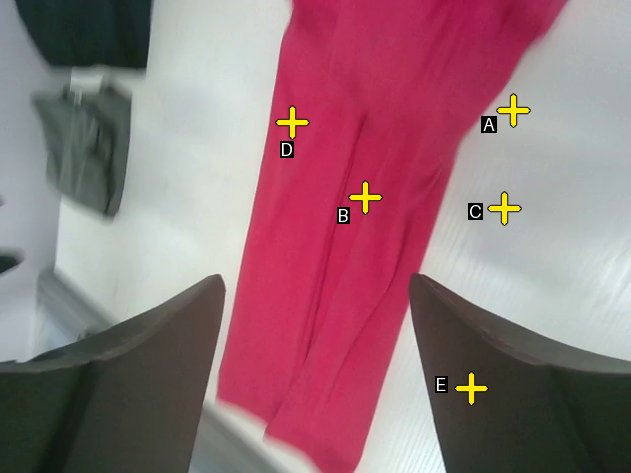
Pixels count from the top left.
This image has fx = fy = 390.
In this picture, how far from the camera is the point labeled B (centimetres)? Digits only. 36
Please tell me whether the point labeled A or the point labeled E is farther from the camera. point labeled A
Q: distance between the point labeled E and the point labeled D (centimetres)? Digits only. 35
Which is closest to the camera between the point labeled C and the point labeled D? point labeled C
